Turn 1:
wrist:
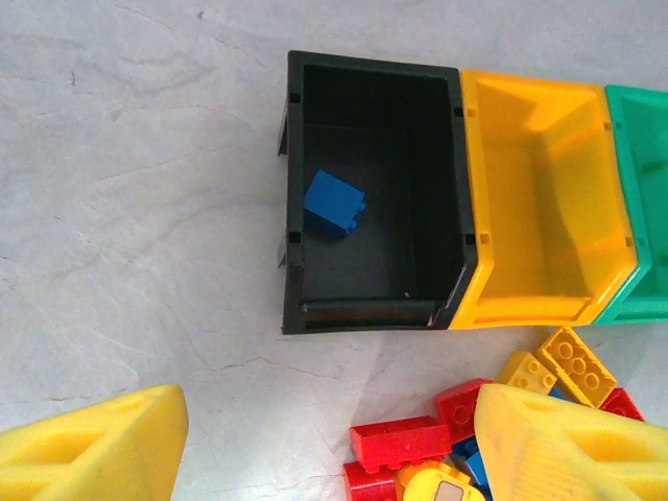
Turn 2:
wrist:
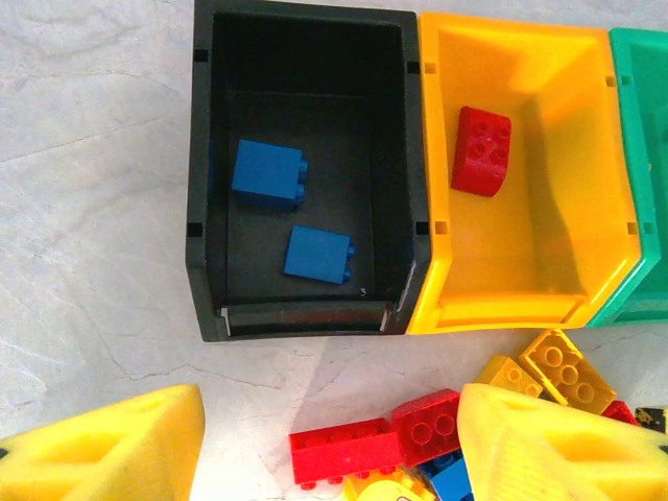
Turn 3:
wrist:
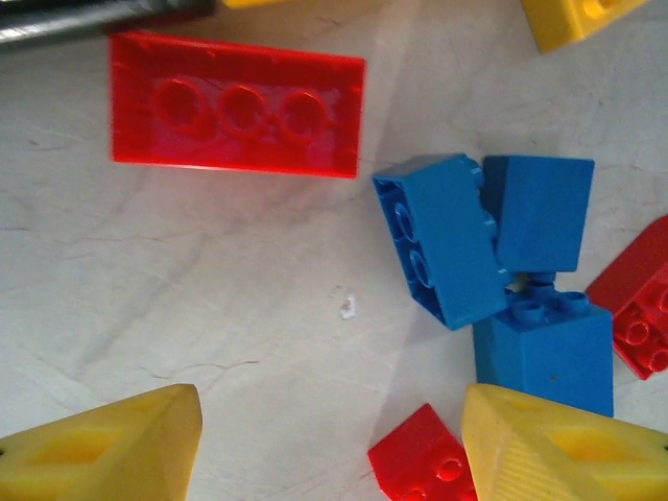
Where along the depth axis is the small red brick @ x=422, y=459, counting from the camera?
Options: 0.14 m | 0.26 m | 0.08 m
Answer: 0.14 m
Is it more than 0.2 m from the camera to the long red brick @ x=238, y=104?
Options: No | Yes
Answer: No
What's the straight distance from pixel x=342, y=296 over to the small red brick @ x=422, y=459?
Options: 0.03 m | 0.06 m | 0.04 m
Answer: 0.06 m
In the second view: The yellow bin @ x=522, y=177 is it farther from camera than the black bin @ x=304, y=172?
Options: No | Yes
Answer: Yes
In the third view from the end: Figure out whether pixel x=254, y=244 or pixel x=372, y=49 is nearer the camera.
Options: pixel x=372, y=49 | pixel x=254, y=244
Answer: pixel x=254, y=244
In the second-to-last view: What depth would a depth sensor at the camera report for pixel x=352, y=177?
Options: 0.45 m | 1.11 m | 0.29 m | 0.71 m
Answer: 0.29 m
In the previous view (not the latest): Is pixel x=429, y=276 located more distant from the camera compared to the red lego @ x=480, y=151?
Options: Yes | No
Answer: No
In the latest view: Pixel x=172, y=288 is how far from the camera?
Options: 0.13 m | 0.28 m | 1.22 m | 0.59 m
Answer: 0.13 m
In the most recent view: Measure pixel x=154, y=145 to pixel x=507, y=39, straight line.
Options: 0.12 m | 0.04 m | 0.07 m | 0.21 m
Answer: 0.12 m
